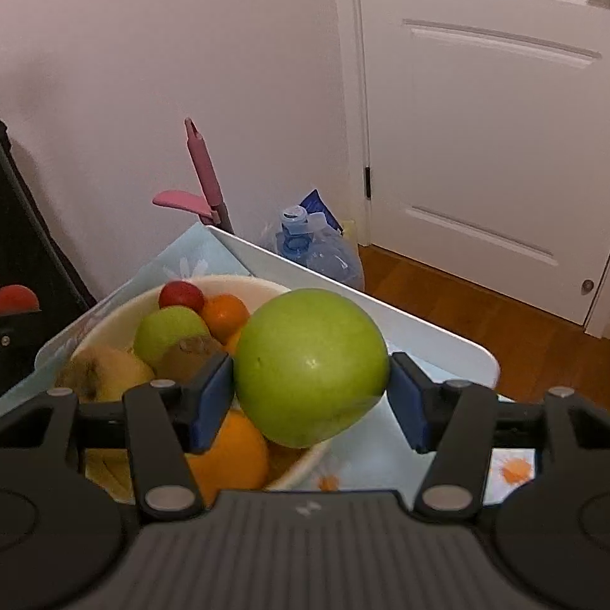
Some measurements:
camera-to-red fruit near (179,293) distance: 35 cm
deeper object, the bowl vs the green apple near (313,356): the bowl
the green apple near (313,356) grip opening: 5 cm
